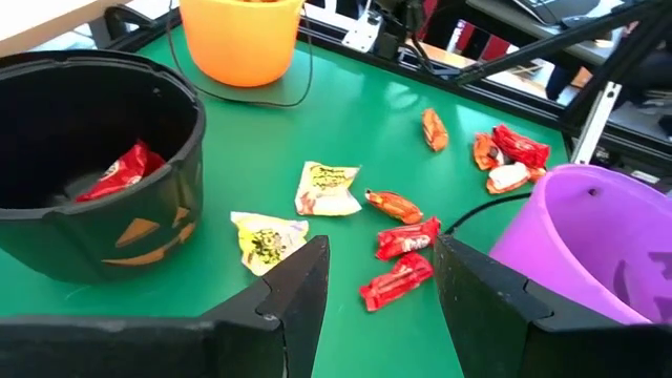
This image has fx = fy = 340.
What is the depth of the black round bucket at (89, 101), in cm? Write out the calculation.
Actual span ≈ 19.3 cm
Edges: (102, 51), (102, 279)
Span in the image = 279 - 51 = 228 px
Distance from the camera = focal length × actual span / span in the image = 340 × 19.3 / 228 = 28.8 cm
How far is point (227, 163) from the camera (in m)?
0.411
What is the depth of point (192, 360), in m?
0.036
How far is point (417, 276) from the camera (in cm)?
34.6
